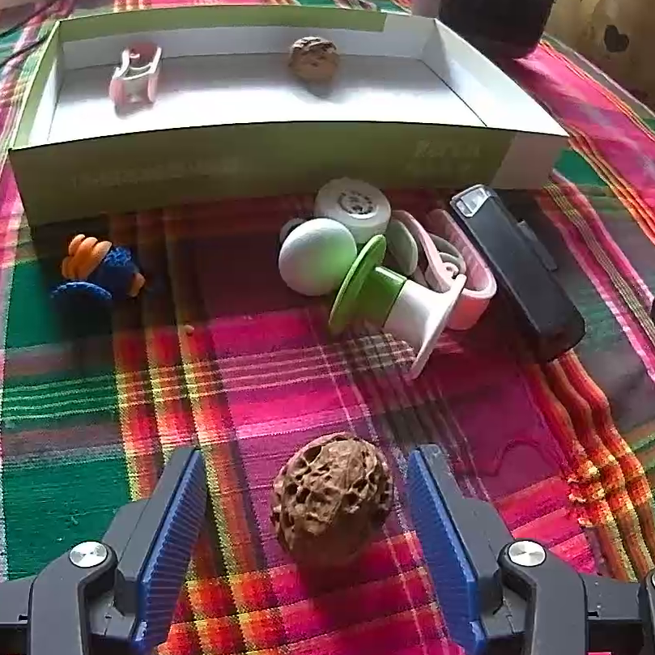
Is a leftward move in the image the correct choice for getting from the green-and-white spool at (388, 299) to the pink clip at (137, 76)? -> yes
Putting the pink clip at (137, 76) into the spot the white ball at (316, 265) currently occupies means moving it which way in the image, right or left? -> right
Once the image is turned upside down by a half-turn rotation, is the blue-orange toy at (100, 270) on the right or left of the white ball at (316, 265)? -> right
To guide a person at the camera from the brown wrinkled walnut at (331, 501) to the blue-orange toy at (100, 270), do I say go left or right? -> left
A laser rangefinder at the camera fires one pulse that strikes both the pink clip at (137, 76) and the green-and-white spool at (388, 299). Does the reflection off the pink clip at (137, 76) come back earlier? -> no
